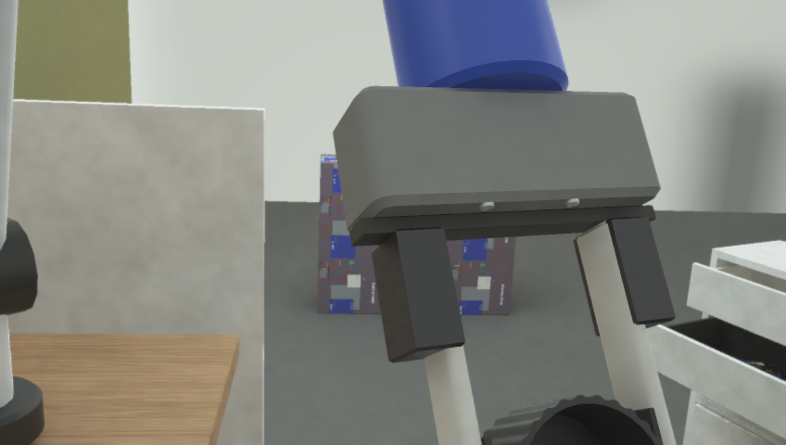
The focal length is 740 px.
camera to pixel [33, 298] longer than camera to pixel [495, 196]? Yes or no?
Answer: Yes.
Check whether pixel [57, 407] lies at a greater depth than pixel [502, 204]. Yes or no?
Answer: Yes.
How far is pixel [33, 298] away from pixel [502, 204] (m)?
Answer: 0.486 metres.
